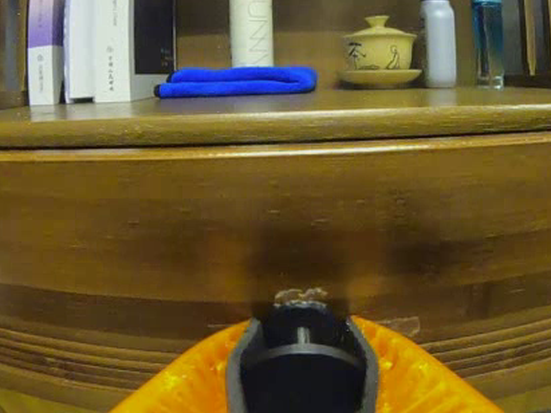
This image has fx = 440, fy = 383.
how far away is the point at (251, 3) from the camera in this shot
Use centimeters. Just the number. 39.0
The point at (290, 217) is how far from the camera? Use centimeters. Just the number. 15.3
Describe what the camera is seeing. A wooden piece of furniture with a curved front fills most of the view, and its top holds some books, a folded cloth, a lidded cup on a saucer and a few bottles or cylindrical containers. At the bottom, the black and orange parts of the gripper point toward the furniture.
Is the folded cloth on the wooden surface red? No, it's blue.
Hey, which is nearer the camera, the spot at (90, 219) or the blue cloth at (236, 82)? spot at (90, 219)
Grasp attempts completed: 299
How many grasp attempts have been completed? 299 grasp attempts have been completed.
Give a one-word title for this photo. Shelf
